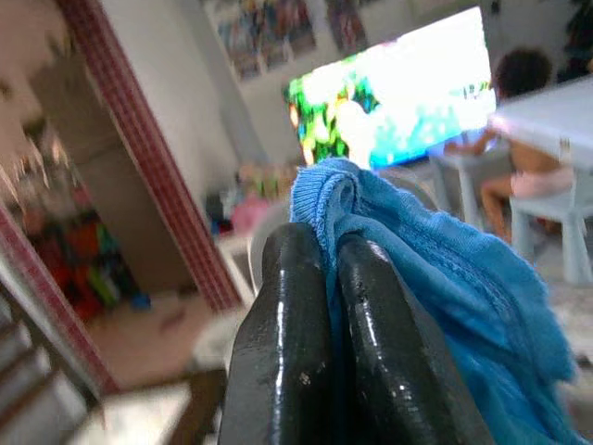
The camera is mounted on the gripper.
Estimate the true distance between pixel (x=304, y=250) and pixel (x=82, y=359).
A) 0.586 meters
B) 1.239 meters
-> B)
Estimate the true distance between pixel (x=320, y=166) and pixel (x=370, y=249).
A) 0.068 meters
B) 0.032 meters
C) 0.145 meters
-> B)
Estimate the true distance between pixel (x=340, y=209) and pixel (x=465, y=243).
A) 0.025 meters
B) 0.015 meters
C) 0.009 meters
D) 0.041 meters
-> D)
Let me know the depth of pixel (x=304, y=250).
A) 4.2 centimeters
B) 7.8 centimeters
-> B)
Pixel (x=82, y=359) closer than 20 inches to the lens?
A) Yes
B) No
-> B)
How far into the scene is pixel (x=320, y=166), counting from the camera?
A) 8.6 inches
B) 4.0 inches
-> B)
